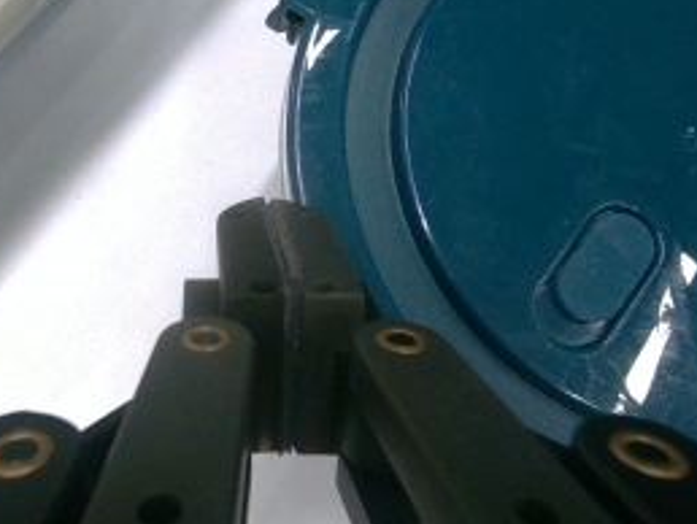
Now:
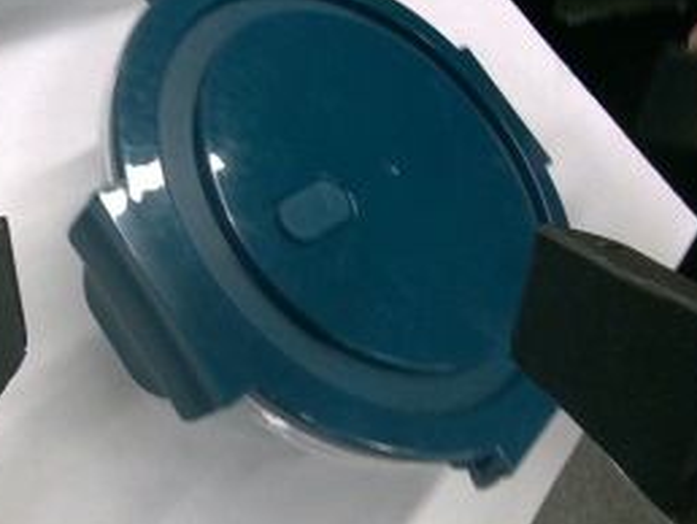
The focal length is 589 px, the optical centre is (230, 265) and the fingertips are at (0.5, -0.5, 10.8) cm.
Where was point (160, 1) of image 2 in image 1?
[310, 36]
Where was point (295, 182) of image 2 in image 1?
[568, 235]
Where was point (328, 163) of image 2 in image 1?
[605, 175]
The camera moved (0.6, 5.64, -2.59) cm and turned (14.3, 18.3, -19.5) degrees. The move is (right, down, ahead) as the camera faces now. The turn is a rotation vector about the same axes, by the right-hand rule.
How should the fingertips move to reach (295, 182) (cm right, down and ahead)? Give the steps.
In image 1: (568, 235)
Lens distortion: small
With the camera's turn undone = (568, 235) rotated by (-14.3, -18.3, 19.5) degrees = (328, 453)
Shift in y = 453 - 182 = 271 px
Pixels from centre = 453 - 265 = 188 px
Depth = (focal length · move down - pixels from centre · move ahead) / shift = (589 · 5.64 - 188 · (-2.59)) / 271 = (3321.96 - (-486.92)) / 271 = 3808.88 / 271 = 14.1 cm
Right of the camera = (x - centre x) · depth / focal length = (295 - 230) · 14.1 / 589 = 1.6 cm
Down from the camera = (y - centre y) · depth / focal length = (182 - 265) · 14.1 / 589 = -2.0 cm
Offset = (right, down, depth) - fingertips = (1.6, -2.0, 14.1) - (0.5, -0.5, 10.8) = (1.1, -1.5, 3.3) cm
Is that point where the fingertips would close? no
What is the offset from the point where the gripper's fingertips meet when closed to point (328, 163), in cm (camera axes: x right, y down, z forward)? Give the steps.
In image 1: (605, 175)
Lens distortion: small
With the camera's turn undone = (605, 175) rotated by (-14.3, -18.3, 19.5) degrees = (369, 409)
Shift in y = 409 - 163 = 246 px
Pixels from centre = 409 - 265 = 144 px
Depth = (focal length · move down - pixels from centre · move ahead) / shift = (589 · 5.64 - 144 · (-2.59)) / 246 = (3321.96 - (-372.96)) / 246 = 3694.92 / 246 = 15.0 cm
Right of the camera = (x - centre x) · depth / focal length = (328 - 230) · 15.0 / 589 = 2.5 cm
Down from the camera = (y - centre y) · depth / focal length = (163 - 265) · 15.0 / 589 = -2.6 cm
Offset = (right, down, depth) - fingertips = (2.5, -2.6, 15.0) - (0.5, -0.5, 10.8) = (2.0, -2.1, 4.2) cm
Is that point where the fingertips would close? no
